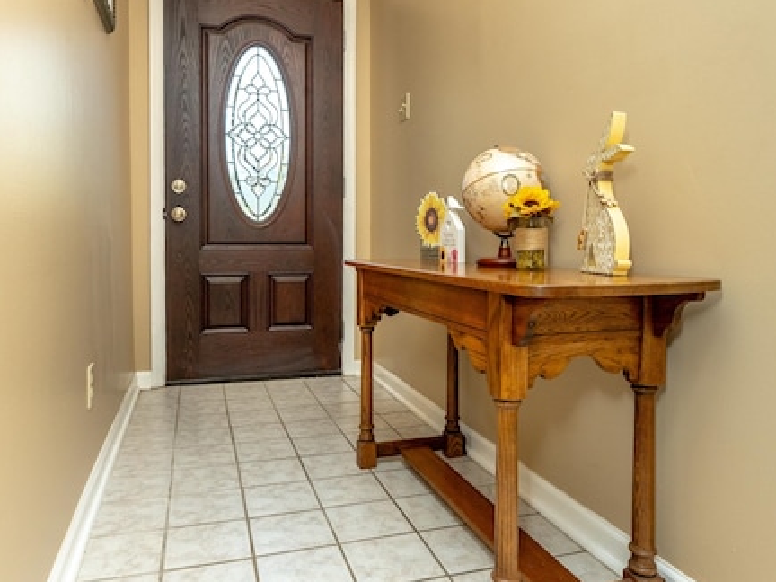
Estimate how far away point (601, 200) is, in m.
1.519
